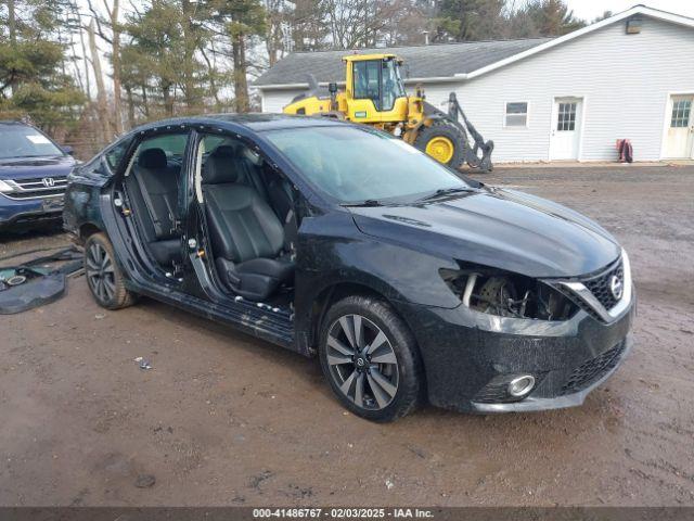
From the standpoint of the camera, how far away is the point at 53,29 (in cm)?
2309

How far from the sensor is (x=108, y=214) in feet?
15.8

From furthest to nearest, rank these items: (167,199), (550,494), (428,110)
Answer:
(428,110) > (167,199) > (550,494)

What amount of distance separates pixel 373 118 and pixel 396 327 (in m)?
13.7

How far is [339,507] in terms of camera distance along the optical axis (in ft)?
8.23

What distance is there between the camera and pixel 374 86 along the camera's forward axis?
625 inches

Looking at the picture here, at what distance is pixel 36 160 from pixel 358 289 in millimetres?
7435

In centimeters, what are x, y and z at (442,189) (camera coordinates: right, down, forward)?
(67, -50, 382)

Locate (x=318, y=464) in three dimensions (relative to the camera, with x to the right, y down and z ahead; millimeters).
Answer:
(-148, 1046, 2818)

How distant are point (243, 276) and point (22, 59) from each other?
18.8m

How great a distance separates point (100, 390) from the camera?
3.66m

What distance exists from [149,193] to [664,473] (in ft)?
14.1

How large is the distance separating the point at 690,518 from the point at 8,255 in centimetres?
760

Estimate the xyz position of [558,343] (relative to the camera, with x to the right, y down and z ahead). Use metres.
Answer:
(1.01, 0.40, 2.62)

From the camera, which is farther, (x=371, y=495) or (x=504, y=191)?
(x=504, y=191)

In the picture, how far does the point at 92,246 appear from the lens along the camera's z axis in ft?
16.8

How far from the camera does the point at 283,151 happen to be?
3.61 m

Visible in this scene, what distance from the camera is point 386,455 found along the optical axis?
2.86m

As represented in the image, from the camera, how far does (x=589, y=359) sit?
273 cm

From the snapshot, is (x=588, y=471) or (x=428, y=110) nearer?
(x=588, y=471)

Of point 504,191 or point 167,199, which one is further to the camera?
point 167,199

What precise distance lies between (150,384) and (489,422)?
2.23 meters

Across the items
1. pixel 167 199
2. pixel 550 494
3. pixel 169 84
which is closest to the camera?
pixel 550 494
